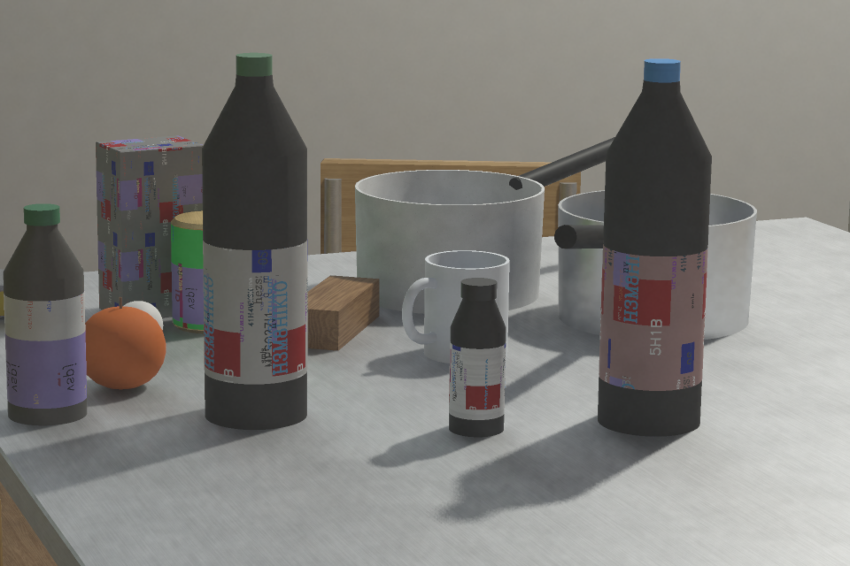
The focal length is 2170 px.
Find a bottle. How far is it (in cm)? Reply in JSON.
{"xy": [654, 263], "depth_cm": 178.5}
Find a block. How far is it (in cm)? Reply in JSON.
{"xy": [340, 310], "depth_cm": 207.1}
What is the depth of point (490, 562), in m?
1.525
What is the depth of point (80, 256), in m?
4.568
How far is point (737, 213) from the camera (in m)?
2.232
